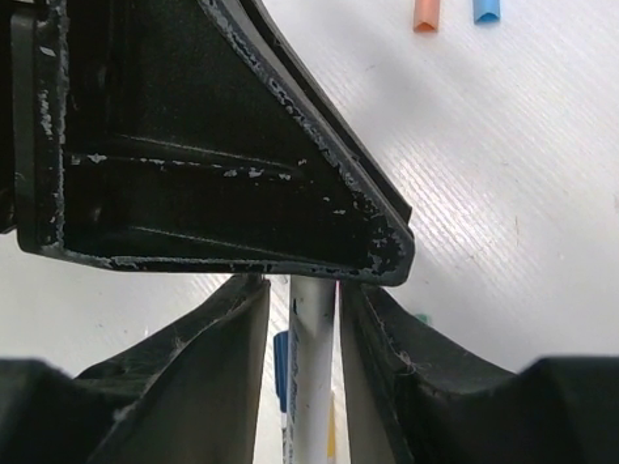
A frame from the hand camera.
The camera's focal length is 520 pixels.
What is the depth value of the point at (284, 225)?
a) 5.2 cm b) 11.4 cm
b) 11.4 cm
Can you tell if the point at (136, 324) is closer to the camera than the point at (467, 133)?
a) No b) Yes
a) No
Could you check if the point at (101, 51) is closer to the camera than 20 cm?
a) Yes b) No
a) Yes
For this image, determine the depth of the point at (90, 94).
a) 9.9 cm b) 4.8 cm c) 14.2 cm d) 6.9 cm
a) 9.9 cm
